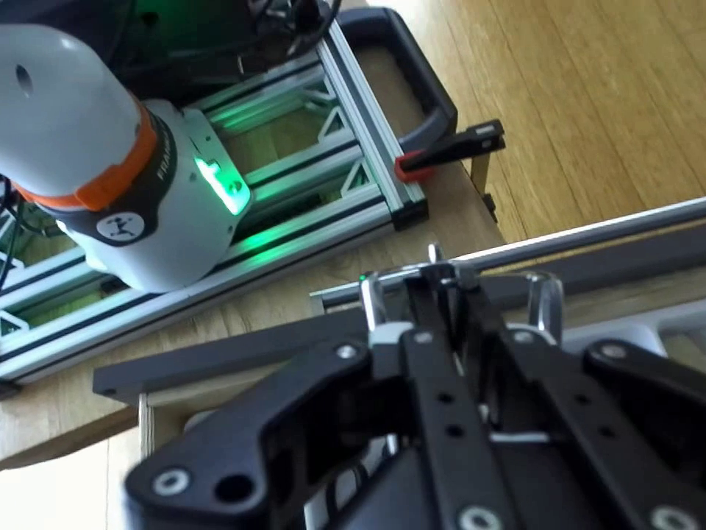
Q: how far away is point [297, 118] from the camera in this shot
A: approximately 66.2 cm
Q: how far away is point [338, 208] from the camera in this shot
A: approximately 56.0 cm
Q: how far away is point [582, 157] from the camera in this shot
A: approximately 143.9 cm
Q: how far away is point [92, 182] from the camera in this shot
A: approximately 41.3 cm
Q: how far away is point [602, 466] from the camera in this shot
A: approximately 8.1 cm
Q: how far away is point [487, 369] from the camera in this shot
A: approximately 14.4 cm
